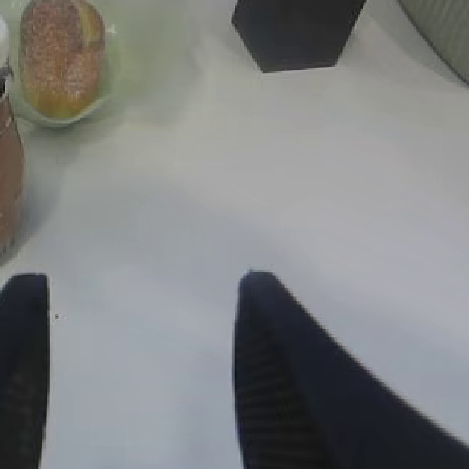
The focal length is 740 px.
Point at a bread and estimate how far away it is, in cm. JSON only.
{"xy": [62, 29], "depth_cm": 51.7}
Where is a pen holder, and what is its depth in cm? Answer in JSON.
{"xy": [299, 3], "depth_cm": 57.5}
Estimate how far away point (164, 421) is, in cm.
39.8
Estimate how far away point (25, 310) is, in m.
0.103
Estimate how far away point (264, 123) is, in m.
0.576
